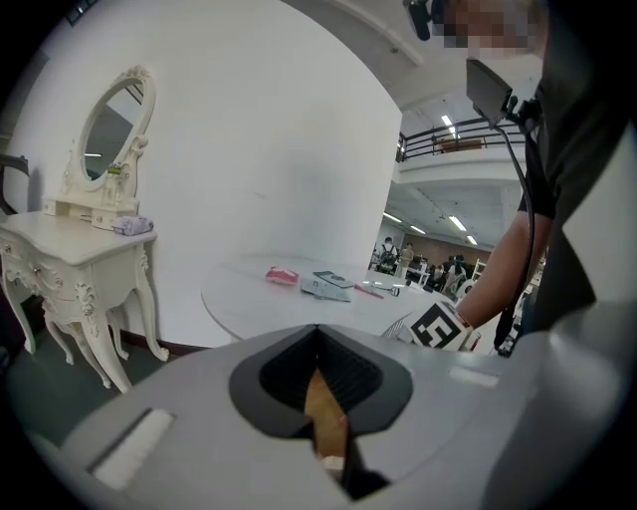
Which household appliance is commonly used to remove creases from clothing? An iron
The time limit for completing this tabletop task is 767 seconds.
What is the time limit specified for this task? 767 seconds
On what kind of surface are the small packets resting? They are resting on a white table with a rounded edge.
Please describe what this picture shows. A gripper is seen in front of a white table holding a few small items, with a person standing at the right and an ornate cream dressing table at the left of a large indoor space.
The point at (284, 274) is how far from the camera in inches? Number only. 16.7
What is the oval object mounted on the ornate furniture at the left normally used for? Viewing one's reflection
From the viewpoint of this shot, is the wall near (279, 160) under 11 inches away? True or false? False.
